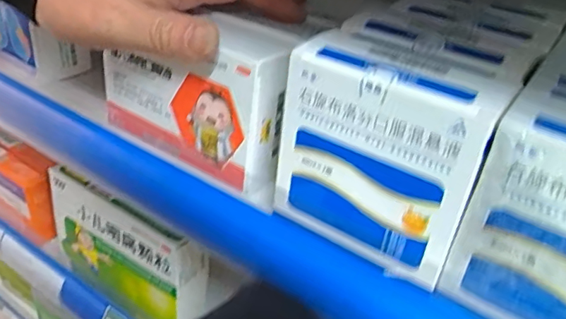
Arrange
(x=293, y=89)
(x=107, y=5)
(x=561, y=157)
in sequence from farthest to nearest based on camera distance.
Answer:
(x=107, y=5)
(x=293, y=89)
(x=561, y=157)

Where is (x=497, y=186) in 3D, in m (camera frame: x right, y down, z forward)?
(0.082, 0.010, 0.186)

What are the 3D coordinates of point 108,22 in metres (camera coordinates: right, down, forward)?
(-0.090, -0.071, 0.252)

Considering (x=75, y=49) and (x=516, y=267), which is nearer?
(x=516, y=267)

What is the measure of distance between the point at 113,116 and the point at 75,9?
89 mm

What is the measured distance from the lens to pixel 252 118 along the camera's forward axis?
259 millimetres

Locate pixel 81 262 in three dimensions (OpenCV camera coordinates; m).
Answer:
(-0.188, 0.096, 0.455)

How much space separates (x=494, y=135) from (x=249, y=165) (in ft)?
0.438

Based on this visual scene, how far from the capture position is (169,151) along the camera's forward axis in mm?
306

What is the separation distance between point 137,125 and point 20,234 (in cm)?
27.4

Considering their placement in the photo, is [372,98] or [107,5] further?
[107,5]

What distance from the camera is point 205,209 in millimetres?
286

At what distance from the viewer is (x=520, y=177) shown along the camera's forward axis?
180 millimetres

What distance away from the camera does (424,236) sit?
0.704 ft

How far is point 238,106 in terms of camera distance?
0.260 meters

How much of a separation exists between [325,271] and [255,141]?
7.9 centimetres

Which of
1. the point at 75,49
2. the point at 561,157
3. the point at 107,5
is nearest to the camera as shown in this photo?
the point at 561,157

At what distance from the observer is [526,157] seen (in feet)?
0.580

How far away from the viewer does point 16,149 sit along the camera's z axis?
51.1cm

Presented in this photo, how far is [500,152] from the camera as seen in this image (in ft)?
0.592

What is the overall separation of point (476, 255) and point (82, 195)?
0.324m

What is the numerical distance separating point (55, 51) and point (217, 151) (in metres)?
0.185

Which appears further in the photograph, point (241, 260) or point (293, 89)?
point (241, 260)
